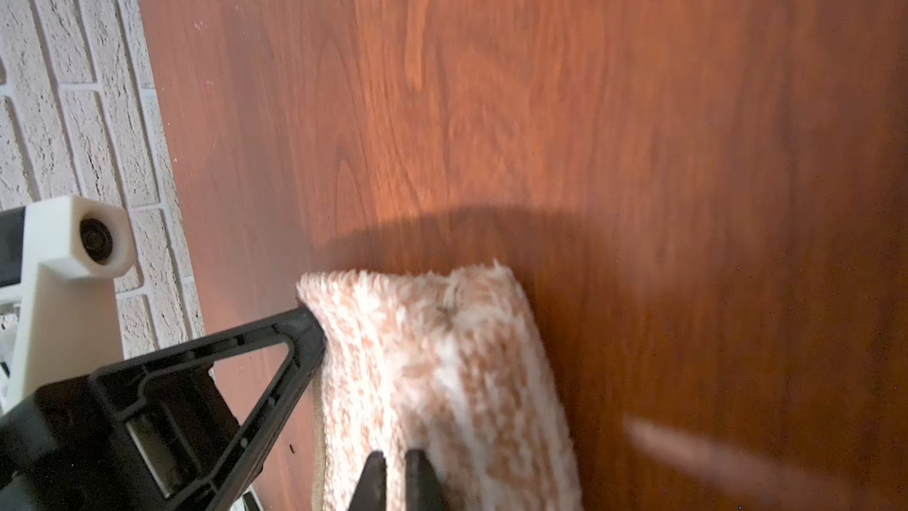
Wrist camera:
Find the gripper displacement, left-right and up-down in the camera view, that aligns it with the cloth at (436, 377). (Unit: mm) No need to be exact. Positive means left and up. -6, 31
